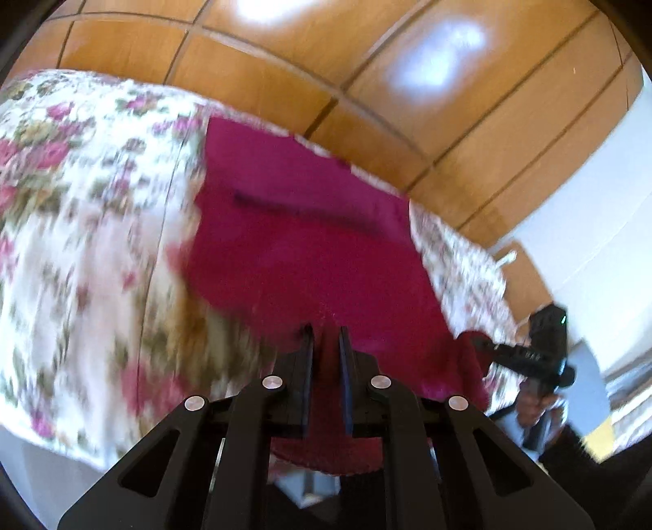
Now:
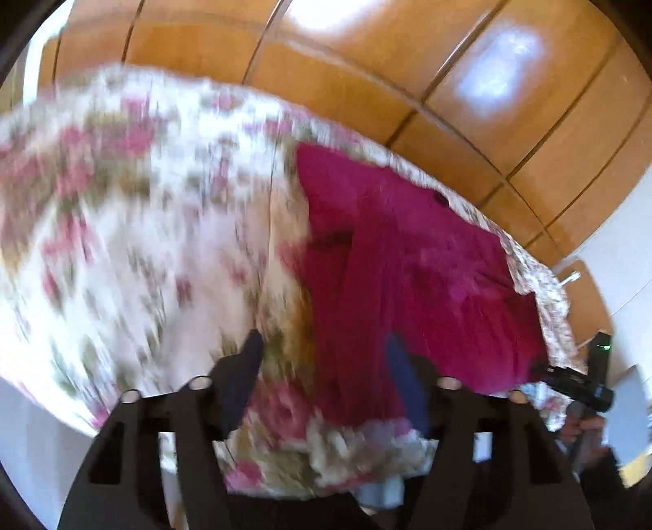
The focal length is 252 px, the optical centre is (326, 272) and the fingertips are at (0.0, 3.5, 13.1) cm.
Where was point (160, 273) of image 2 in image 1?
[65, 283]
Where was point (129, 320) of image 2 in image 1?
[43, 328]
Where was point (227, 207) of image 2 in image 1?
[124, 212]
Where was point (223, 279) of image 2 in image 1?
[114, 283]
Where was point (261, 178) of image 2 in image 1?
[161, 179]
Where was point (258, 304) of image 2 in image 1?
[145, 305]
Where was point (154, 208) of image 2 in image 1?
[62, 220]
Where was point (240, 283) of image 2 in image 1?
[129, 286]
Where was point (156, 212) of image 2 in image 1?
[63, 223]
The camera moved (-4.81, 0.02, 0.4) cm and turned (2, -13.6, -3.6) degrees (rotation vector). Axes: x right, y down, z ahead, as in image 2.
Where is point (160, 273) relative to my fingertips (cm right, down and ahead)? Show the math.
Same point in image 1: (65, 283)
Lens distortion: too large to triangulate
Depth by eye ~ 14.3 cm
Right of the camera ~ -11.2 cm
Down from the camera ~ 0.1 cm
Offset = (right, down, depth) - fingertips = (-11.2, 0.1, 14.3) - (0.0, 3.5, 13.1) = (-11.2, -3.4, 1.2) cm
Between the fingers? no
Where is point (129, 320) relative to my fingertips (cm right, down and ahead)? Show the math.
Same point in image 1: (43, 328)
Lens distortion: too large to triangulate
Depth by eye ~ 11.8 cm
Right of the camera ~ -12.1 cm
Down from the camera ~ 2.9 cm
Offset = (right, down, depth) - fingertips = (-12.1, 2.9, 11.8) - (0.0, 3.5, 13.1) = (-12.1, -0.6, -1.3) cm
Between the fingers? no
